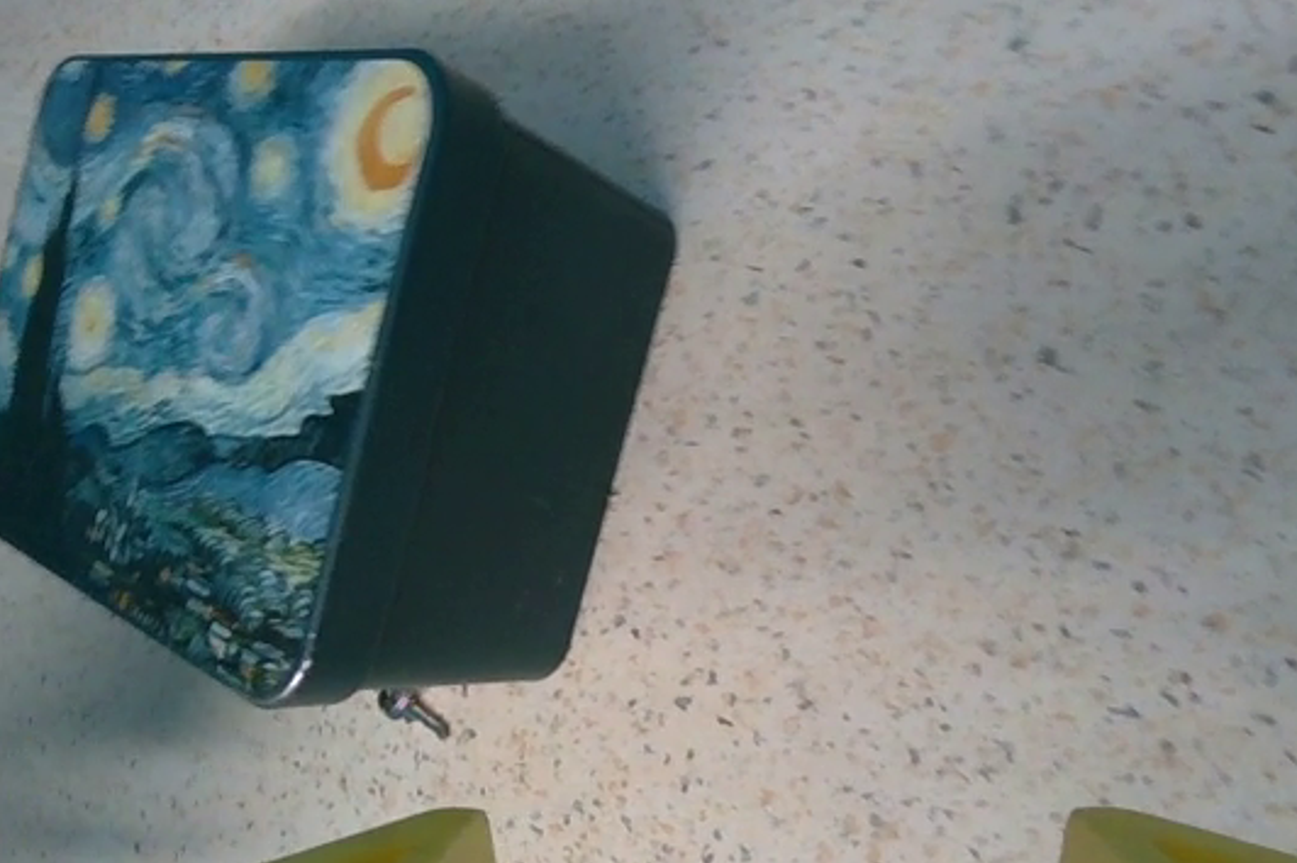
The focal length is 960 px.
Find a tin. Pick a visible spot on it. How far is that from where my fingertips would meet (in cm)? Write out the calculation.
Where the fingertips would meet: at (776, 856), depth ≈ 9.3 cm
Tin: at (223, 347), depth ≈ 19.9 cm
Forward = object depth − fingertip depth = 19.9 − 9.3 = 10.6 cm
Right of the fingertips ≈ -11.5 cm
Down from the fingertips ≈ -6.7 cm
Total distance = √(forward² + right² + down²) = √(10.6² + (-11.5)² + (-6.7)²) = 17.0 cm
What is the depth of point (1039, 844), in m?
0.177
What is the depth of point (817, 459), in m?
0.210
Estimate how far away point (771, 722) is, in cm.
20.9
